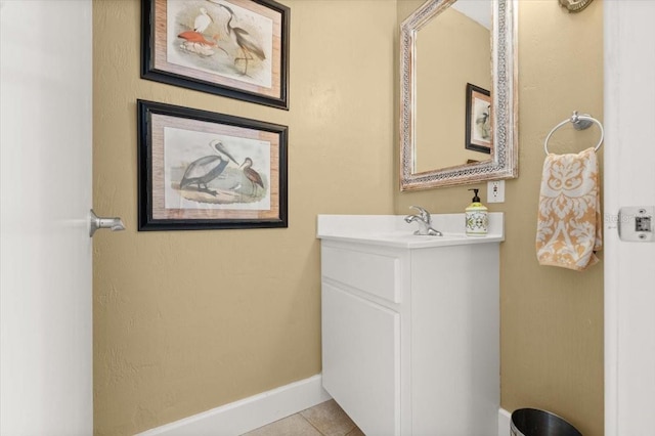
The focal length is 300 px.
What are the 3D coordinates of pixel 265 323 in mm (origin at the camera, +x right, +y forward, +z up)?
(-297, 1441, -508)

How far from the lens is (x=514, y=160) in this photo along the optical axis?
1.22 m

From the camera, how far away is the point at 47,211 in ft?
0.98

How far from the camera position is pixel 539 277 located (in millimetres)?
1161

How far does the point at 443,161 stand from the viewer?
1535mm

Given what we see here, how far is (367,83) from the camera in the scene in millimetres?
1740

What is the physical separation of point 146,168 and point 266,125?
21.2 inches

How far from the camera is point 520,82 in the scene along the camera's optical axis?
1.22m

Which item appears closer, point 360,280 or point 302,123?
point 360,280

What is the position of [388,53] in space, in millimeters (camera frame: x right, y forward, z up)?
(366, 1809, 988)

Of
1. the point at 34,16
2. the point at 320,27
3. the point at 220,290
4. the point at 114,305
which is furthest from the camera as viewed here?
the point at 320,27

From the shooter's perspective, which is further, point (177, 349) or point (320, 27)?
point (320, 27)

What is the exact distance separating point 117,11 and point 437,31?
57.0 inches

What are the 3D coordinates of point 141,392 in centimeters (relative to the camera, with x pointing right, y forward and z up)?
(-72, 117, -68)

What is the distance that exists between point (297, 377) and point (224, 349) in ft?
1.38

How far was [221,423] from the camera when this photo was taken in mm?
1307

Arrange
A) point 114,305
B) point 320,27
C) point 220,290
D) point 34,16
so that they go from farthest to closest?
point 320,27, point 220,290, point 114,305, point 34,16

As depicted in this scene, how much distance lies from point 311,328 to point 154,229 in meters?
0.89

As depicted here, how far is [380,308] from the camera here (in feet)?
3.75

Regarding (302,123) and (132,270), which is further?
(302,123)

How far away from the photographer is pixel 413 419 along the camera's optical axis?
3.47ft

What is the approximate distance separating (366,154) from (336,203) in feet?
1.18

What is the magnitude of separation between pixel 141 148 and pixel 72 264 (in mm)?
816
